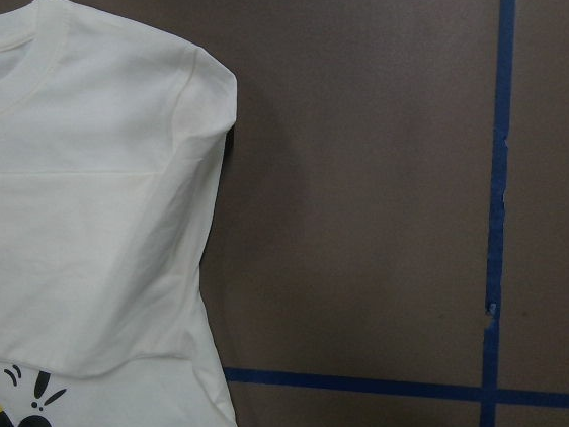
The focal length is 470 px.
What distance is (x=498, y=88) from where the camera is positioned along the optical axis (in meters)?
0.33

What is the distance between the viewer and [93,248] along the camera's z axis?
351mm

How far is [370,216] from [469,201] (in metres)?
0.07

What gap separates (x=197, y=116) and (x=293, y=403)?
0.721 feet

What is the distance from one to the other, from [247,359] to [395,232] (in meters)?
0.14

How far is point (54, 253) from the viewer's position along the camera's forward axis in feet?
1.16

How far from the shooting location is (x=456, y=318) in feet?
1.07

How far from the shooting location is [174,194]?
31.6 centimetres

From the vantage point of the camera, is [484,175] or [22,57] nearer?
[484,175]

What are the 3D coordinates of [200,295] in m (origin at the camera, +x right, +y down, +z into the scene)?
(-0.061, 0.061, 0.344)

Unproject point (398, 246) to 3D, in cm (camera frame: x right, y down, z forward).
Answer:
(8.0, 2.3, 33.1)

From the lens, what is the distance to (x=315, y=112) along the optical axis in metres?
0.34

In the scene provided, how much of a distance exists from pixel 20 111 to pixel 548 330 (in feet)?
1.37

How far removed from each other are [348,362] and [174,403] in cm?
13.0

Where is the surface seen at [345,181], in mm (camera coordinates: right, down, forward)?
(44, -23, 335)

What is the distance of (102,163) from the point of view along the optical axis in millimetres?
353

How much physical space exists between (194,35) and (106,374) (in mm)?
262

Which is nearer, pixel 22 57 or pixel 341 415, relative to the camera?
pixel 341 415

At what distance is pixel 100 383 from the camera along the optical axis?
0.35 meters

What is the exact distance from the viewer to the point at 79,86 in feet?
1.16

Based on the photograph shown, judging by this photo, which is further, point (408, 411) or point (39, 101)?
point (39, 101)
